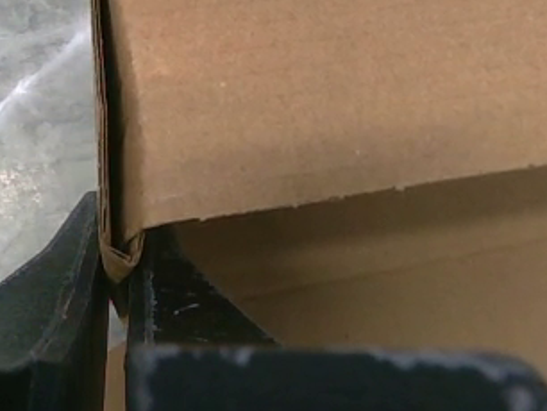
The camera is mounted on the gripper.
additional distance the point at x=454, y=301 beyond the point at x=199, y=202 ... 4.2 inches
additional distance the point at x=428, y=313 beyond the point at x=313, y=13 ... 3.6 inches
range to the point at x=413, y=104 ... 4.3 inches
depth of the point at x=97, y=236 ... 4.5 inches
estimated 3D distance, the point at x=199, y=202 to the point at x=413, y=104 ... 1.4 inches
